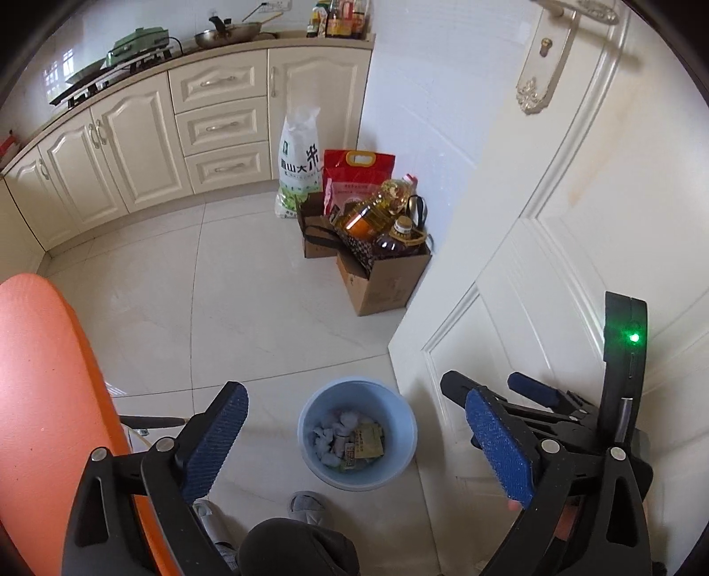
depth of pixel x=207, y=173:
110.1cm
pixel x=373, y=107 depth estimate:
94.4cm
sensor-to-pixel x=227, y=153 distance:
105.0cm
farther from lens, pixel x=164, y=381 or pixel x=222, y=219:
pixel x=222, y=219
